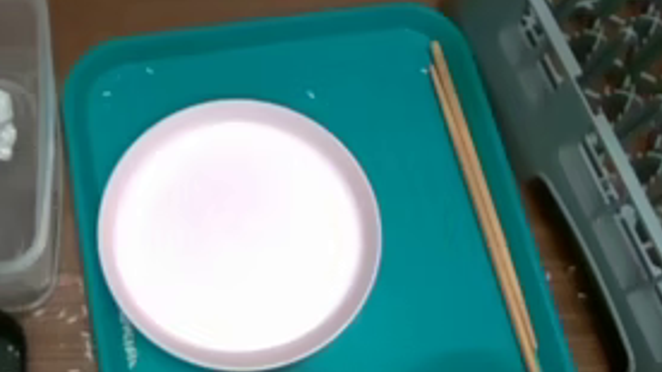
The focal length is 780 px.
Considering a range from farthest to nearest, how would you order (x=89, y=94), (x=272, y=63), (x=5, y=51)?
(x=272, y=63)
(x=89, y=94)
(x=5, y=51)

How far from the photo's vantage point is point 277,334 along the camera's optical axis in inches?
19.89

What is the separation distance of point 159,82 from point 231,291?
0.162 metres

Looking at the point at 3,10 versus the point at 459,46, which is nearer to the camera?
the point at 3,10

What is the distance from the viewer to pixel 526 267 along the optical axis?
551mm

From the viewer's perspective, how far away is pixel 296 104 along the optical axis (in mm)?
570

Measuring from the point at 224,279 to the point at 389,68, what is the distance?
20.6 cm

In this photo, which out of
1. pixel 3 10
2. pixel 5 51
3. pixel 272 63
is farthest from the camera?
pixel 272 63

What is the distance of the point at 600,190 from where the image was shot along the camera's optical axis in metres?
0.509

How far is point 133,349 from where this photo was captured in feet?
1.600

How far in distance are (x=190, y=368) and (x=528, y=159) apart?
0.912 ft

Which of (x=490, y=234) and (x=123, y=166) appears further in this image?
(x=490, y=234)

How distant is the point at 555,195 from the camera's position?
0.549 meters

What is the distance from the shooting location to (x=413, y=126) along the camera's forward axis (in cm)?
58.2

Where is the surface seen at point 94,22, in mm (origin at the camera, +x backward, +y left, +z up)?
(-570, 174, 119)

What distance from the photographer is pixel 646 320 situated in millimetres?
499

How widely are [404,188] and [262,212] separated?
10.5 cm

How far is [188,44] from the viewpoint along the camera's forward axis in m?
0.564

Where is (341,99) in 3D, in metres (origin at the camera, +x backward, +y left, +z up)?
(-0.579, -0.007, 0.063)

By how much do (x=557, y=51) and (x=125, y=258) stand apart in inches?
12.12

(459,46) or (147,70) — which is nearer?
(147,70)

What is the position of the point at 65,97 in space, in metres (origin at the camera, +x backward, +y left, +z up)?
(-0.526, 0.181, 0.060)

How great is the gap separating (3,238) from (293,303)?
7.62 inches
